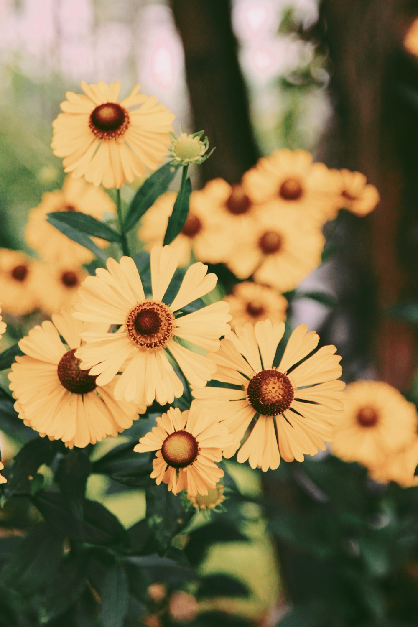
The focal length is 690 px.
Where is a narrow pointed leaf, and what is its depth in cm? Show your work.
Location: (86, 224)
Opposite edges: (48, 213), (120, 238)
Size in pixels = √((120 − 48)² + (238 − 213)²) = 76 px
Real size ≈ 3.0 cm
Depth = focal length × real size / size in pixels = 690 × 3.0 / 76 = 27.2 cm
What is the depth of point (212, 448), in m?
0.232
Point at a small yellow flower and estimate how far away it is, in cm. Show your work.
Location: (111, 133)
Opposite edges: (53, 136), (171, 130)
Size in pixels = √((171 − 53)² + (136 − 130)²) = 118 px
Real size ≈ 4.5 cm
Depth = focal length × real size / size in pixels = 690 × 4.5 / 118 = 26.3 cm
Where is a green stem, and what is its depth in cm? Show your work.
Location: (121, 224)
Opposite edges: (116, 189), (128, 256)
Size in pixels = √((128 − 116)² + (256 − 189)²) = 68 px
Real size ≈ 2.7 cm
Depth = focal length × real size / size in pixels = 690 × 2.7 / 68 = 27.4 cm
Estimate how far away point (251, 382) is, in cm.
25.2
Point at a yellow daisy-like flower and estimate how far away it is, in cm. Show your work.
Location: (150, 327)
Opposite edges: (130, 257), (162, 403)
Size in pixels = √((162 − 130)² + (403 − 257)²) = 149 px
Real size ≈ 5.2 cm
Depth = focal length × real size / size in pixels = 690 × 5.2 / 149 = 24.1 cm
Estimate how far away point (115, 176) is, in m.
0.260
